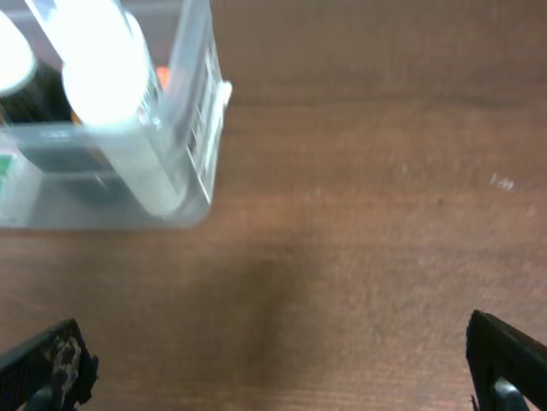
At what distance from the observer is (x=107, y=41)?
0.139 meters

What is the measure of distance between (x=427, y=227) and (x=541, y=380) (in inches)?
5.96

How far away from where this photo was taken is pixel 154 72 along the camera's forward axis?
0.521ft

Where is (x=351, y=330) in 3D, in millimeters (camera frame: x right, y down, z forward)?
(39, 63, 188)

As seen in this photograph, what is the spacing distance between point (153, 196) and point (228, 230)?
5.0 cm

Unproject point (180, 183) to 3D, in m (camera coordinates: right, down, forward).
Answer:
(-0.047, -0.011, 0.184)

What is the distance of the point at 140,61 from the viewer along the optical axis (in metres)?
0.149

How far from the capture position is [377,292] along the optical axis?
7.70 inches

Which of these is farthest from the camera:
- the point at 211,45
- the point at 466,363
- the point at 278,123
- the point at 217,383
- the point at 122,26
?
the point at 278,123

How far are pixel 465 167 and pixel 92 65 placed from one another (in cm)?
20.8

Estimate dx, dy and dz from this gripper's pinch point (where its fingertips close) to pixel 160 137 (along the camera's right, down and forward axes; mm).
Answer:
(-40, -61, 46)

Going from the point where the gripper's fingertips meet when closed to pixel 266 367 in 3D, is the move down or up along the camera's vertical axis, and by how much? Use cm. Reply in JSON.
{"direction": "down", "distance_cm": 4.5}

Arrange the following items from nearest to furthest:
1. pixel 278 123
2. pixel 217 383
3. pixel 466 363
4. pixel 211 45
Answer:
pixel 466 363, pixel 217 383, pixel 211 45, pixel 278 123

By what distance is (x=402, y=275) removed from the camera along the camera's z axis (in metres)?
0.199

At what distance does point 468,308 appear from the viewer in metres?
0.188

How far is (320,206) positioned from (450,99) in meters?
0.120

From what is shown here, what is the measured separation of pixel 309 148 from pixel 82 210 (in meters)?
0.145

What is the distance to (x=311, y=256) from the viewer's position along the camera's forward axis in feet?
0.682

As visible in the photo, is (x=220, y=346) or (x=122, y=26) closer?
(x=122, y=26)

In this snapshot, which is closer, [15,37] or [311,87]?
[15,37]

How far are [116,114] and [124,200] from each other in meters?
0.061

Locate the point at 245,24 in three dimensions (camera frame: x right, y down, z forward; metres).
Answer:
(-0.024, -0.153, 0.310)

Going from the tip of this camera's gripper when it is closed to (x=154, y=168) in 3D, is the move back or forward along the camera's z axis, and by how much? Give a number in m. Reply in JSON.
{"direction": "forward", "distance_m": 0.068}

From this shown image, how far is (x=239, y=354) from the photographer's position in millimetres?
186

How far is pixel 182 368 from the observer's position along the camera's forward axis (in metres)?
0.185

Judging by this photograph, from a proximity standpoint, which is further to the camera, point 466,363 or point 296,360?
point 296,360

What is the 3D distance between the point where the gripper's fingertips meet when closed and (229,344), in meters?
0.103
